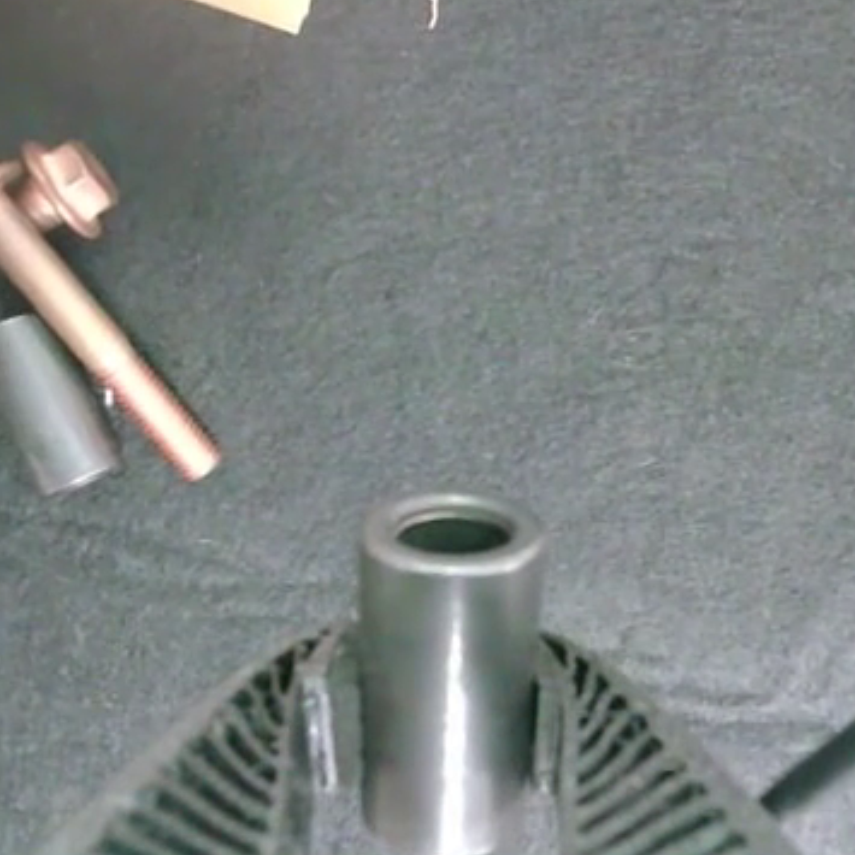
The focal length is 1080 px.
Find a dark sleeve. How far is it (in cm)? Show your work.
Location: (453, 721)
Endpoints: (362, 673), (532, 683)
Span in pixels = √((532 - 362)² + (683 - 673)²) = 170 px
Actual span ≈ 1.8 cm
Depth = focal length · actual span / span in pixels = 1080 · 1.8 / 170 = 11.4 cm
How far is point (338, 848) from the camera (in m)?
0.237
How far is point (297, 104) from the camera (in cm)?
22.2
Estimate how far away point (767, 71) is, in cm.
22.8
